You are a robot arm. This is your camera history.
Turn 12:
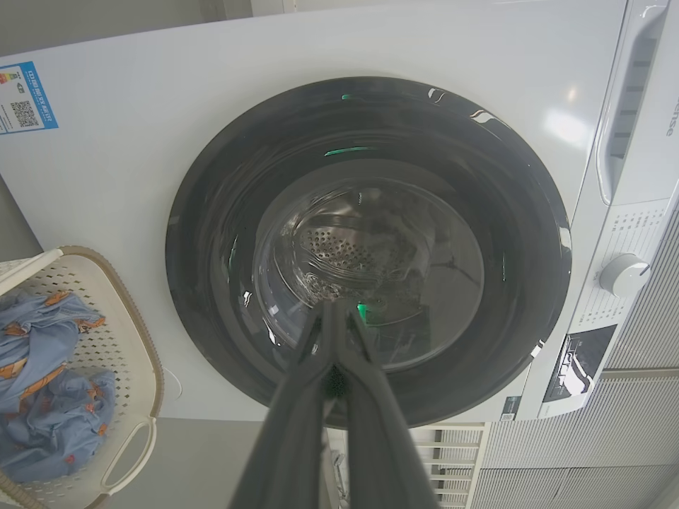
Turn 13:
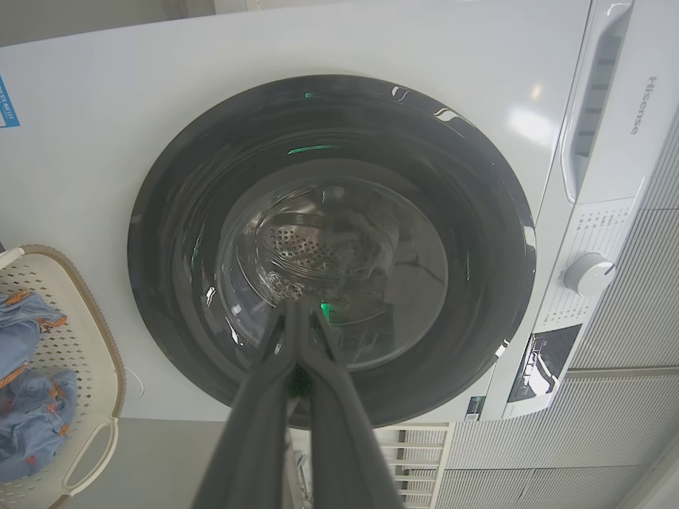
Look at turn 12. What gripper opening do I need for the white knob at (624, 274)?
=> 1.9 in
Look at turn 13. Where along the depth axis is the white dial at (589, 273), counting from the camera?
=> 15.8 in
